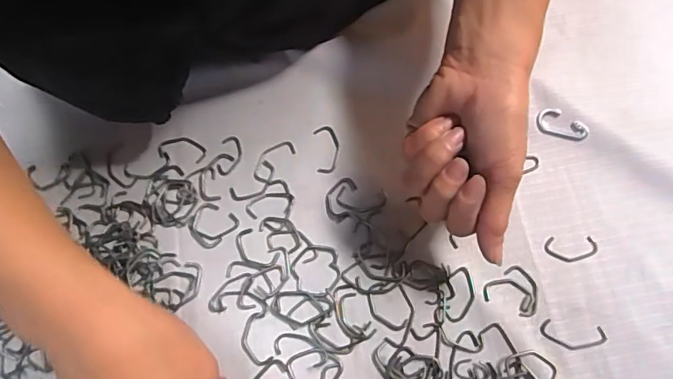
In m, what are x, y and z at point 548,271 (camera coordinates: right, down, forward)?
(0.146, 0.056, 0.323)

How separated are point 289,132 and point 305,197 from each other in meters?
0.055

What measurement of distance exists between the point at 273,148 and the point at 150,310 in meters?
0.168

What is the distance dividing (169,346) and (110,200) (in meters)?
0.177

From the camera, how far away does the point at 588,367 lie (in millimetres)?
300

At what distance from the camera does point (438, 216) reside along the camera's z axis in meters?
0.293

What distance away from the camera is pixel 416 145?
287 mm

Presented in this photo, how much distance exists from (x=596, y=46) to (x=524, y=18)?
0.480 feet

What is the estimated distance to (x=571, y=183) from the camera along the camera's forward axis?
34.4 centimetres

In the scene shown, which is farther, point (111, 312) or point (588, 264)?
point (588, 264)

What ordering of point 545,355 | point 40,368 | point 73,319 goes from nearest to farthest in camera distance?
point 73,319, point 545,355, point 40,368

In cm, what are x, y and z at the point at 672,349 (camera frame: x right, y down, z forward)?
(21.9, 10.4, 29.7)

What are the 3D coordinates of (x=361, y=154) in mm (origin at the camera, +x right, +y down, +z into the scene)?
(20, -26, 371)

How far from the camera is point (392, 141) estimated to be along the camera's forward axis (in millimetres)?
369

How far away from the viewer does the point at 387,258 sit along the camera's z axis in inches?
13.48

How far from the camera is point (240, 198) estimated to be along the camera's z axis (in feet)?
1.229

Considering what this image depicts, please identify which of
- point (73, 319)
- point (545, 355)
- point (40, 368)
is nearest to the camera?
point (73, 319)

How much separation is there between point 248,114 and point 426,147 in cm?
17.0

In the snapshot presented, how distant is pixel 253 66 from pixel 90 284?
22.2cm

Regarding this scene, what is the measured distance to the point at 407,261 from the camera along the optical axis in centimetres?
34.0

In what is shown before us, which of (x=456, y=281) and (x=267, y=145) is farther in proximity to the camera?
(x=267, y=145)

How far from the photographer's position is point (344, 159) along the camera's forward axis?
0.373 meters

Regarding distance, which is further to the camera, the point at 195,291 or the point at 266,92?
the point at 266,92
